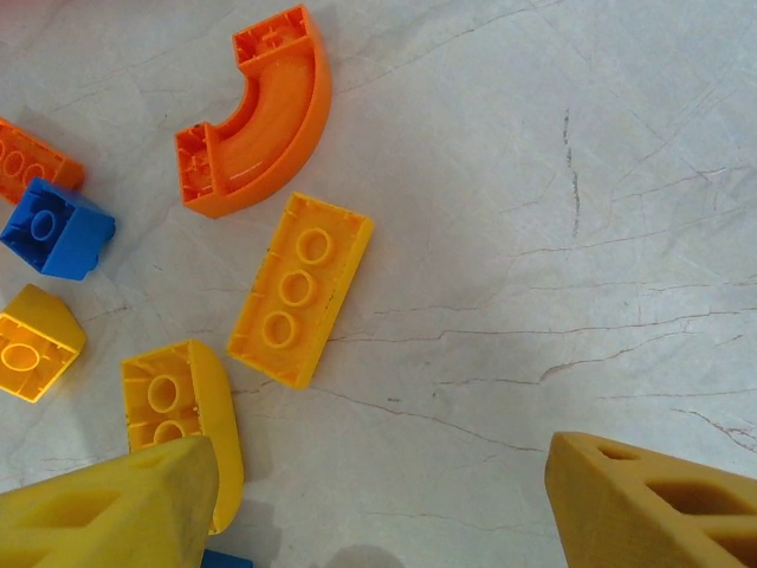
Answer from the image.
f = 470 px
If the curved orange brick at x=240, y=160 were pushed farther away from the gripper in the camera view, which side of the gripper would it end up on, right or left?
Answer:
left
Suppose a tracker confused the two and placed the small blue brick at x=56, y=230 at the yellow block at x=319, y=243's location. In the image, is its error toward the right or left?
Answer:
right
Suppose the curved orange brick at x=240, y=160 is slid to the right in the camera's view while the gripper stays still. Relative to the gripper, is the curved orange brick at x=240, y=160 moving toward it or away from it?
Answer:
toward it
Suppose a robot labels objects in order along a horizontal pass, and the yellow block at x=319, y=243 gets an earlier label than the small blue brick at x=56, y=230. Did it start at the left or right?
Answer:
right
